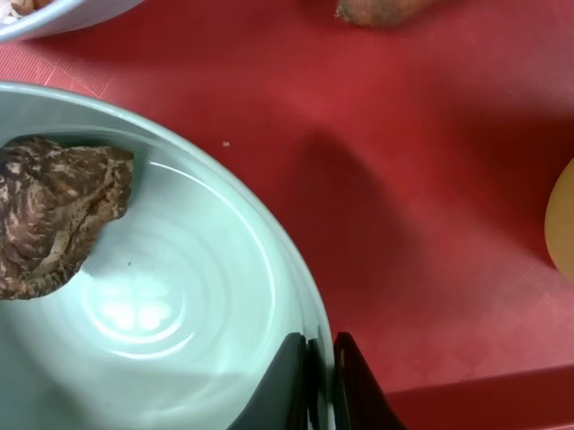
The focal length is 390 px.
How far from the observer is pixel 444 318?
130mm

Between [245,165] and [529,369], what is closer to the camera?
[245,165]

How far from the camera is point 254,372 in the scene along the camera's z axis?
0.419 feet

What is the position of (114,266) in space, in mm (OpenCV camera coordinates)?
(-53, 16, 125)

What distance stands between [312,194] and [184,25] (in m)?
0.057

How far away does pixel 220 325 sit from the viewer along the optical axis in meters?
0.128

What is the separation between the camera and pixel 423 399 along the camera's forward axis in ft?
0.453

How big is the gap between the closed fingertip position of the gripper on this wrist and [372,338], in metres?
0.044

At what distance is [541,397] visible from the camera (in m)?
0.133

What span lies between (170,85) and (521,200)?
0.112 metres

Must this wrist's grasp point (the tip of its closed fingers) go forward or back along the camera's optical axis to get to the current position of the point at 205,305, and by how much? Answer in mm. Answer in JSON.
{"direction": "forward", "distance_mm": 32}

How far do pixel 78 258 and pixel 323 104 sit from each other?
0.263ft

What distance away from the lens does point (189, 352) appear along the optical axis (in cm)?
13.1

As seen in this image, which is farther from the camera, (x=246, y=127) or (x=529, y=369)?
(x=529, y=369)

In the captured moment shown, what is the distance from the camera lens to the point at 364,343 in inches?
5.21

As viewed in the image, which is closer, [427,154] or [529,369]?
[427,154]

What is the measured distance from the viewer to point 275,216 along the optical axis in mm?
119

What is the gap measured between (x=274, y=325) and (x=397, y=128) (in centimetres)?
7.1

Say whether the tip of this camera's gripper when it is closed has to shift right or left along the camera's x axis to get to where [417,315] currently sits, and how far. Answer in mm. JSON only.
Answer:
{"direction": "right", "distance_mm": 37}

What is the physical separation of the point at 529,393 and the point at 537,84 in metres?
0.110

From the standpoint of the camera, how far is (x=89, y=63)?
0.352ft

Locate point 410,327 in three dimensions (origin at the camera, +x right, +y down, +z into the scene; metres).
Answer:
(0.043, 0.039, 0.131)

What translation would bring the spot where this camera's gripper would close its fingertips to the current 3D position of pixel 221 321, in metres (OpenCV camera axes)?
(-0.029, 0.000, 0.032)

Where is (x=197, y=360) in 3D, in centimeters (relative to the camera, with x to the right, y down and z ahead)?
(-2.9, 4.8, 13.1)

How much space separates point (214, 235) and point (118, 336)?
4.8cm
